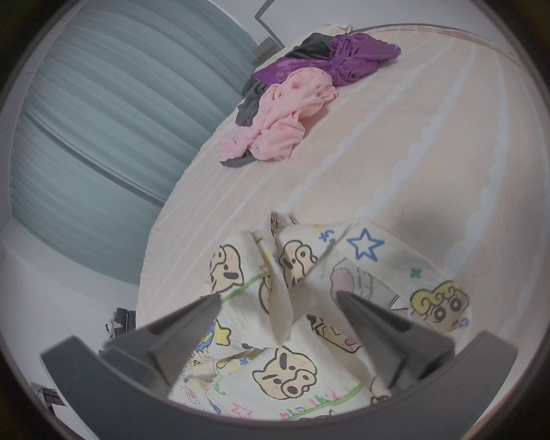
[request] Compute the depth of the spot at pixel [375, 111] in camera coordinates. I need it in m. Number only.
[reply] 0.146
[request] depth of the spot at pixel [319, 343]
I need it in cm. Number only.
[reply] 7.7
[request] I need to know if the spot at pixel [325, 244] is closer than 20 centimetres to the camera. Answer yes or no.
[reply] Yes.
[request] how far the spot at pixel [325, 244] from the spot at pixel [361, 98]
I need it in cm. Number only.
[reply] 24.0
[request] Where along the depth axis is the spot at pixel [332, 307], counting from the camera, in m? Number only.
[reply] 0.102
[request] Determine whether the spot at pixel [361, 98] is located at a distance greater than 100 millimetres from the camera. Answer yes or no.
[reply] Yes.
